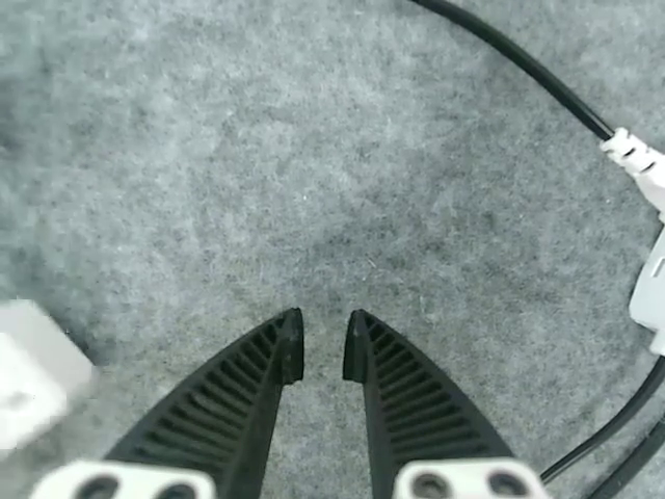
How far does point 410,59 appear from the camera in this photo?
0.152 m

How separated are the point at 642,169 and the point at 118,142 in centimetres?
16.0

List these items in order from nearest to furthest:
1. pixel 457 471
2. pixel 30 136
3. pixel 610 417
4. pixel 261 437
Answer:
pixel 457 471
pixel 261 437
pixel 30 136
pixel 610 417

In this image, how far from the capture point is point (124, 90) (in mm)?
142

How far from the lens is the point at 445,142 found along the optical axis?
154mm

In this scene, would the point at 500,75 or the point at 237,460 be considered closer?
the point at 237,460

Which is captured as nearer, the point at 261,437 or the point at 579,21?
the point at 261,437

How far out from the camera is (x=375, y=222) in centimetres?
15.2

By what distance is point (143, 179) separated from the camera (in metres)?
0.144

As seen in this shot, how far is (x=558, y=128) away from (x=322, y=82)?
0.262 feet

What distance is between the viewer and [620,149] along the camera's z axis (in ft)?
0.473

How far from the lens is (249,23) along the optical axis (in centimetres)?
14.6

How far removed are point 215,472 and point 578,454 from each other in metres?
0.129

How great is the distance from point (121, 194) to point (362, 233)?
0.075 meters

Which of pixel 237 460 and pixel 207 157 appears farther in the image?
pixel 207 157

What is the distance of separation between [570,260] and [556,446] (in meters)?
0.064

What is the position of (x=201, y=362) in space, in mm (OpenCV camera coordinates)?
(-39, 37, 147)

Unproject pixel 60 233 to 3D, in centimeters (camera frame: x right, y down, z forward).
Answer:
(-8.0, -0.3, 14.1)

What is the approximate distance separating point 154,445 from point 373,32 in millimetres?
130

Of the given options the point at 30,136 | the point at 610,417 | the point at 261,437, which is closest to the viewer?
the point at 261,437

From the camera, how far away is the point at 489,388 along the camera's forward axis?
0.158 meters

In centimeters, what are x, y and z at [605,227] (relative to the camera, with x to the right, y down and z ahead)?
(9.4, -0.6, 16.1)

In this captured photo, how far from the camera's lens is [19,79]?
139mm
